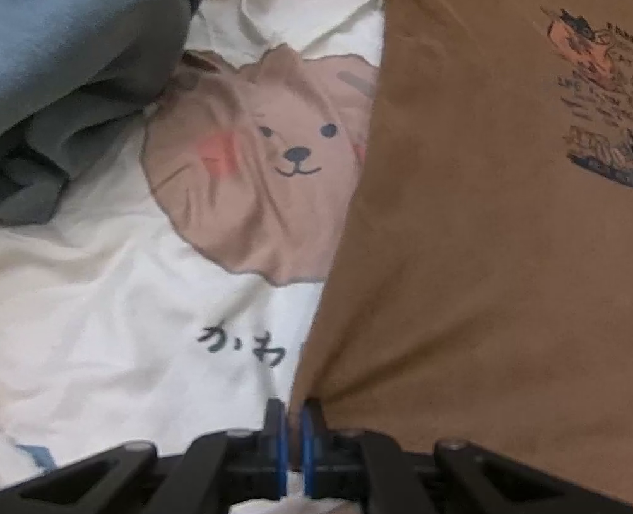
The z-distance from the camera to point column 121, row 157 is 10.1 inches.
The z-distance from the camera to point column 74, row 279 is 8.9 inches.
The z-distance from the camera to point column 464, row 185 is 10.3 inches.
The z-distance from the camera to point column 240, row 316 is 9.0 inches.
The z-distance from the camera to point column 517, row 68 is 12.5 inches.
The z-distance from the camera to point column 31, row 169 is 8.9 inches.
